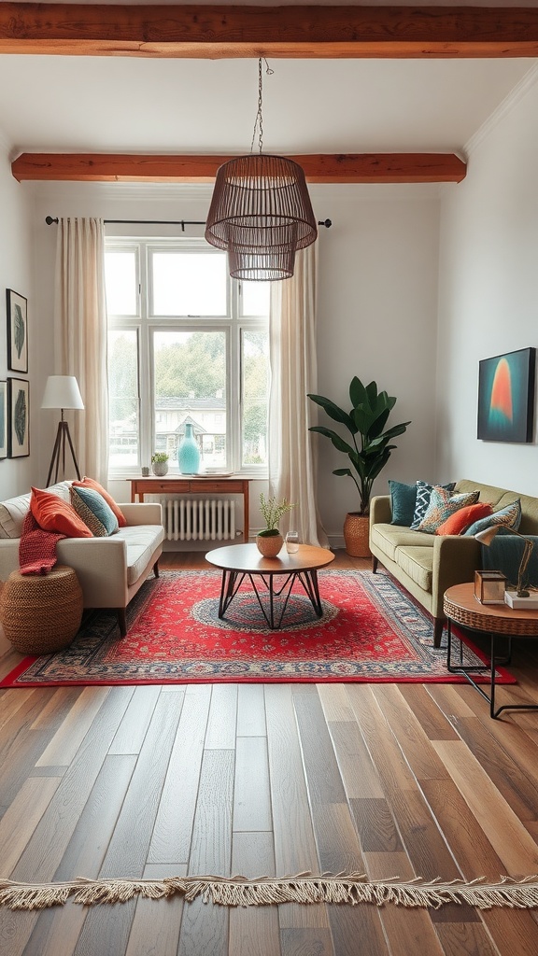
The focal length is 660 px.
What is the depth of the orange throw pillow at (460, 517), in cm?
389.8
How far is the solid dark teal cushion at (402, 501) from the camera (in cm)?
508.6
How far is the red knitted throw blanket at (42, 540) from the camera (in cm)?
350.4
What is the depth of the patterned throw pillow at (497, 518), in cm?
362.3
